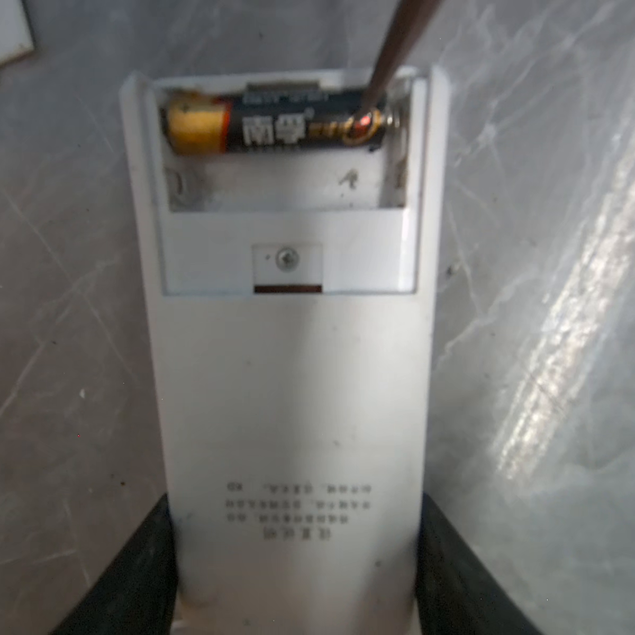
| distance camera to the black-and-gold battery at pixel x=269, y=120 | 67 mm |
